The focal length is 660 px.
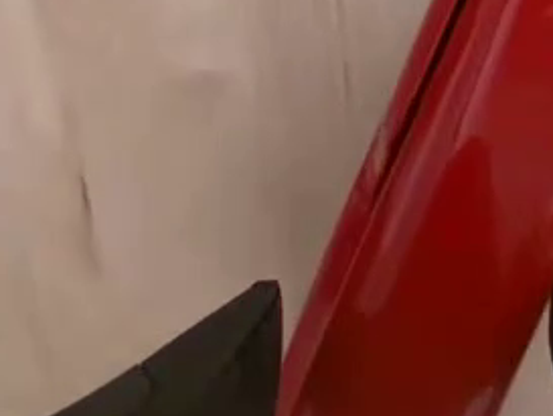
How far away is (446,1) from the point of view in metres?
0.103

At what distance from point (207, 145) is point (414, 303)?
0.077m

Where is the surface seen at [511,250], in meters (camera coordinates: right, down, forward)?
(0.036, 0.006, 0.096)

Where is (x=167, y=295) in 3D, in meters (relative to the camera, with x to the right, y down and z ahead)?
(-0.026, 0.021, 0.168)

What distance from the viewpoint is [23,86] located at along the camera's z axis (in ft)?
0.548

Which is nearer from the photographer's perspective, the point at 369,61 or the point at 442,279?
the point at 442,279

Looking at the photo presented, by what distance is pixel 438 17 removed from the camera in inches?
4.10

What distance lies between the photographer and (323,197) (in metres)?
0.155

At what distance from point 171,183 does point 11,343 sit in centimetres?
6.1

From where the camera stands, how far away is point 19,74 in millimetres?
167

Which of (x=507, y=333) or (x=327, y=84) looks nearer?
(x=507, y=333)

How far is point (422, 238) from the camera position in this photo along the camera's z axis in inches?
3.81

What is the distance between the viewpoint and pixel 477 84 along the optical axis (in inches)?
3.76

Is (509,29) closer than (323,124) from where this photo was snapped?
Yes

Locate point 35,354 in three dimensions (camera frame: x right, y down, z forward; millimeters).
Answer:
(-61, 37, 178)

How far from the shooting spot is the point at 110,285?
170mm

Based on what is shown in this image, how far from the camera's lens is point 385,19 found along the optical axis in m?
0.145

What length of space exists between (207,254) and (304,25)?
5.9 centimetres

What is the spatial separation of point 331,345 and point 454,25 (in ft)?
0.176

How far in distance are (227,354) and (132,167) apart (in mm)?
94

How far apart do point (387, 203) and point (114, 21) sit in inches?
3.64
